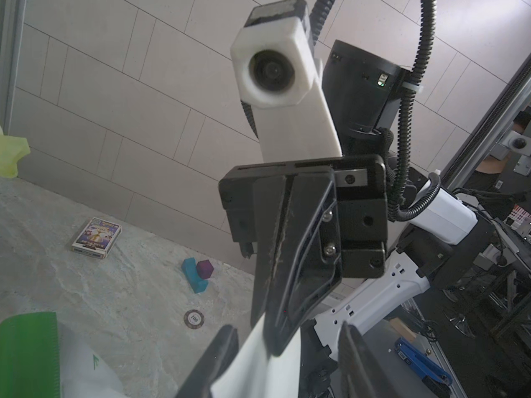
A gripper closing on the small box at (93, 243) needs an opening of about 2.6 inches.
